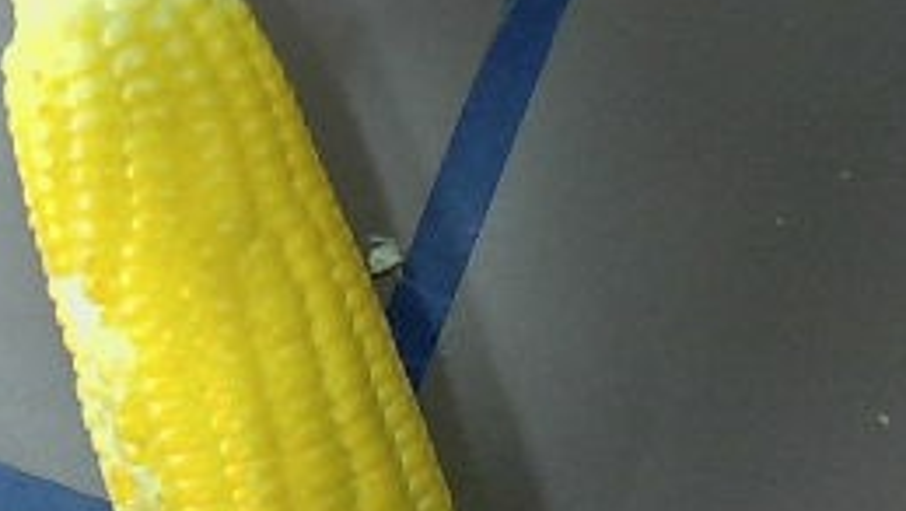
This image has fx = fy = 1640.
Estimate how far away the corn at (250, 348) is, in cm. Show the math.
Physical size ≈ 4.8 cm
Edges: (80, 405), (379, 305)
Apparent size = √((379 - 80)² + (405 - 305)²) = 315 px
Depth = focal length · physical size / apparent size = 1640 · 4.8 / 315 = 25.0 cm
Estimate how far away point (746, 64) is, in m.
0.279
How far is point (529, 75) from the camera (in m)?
0.279
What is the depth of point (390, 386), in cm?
25.7
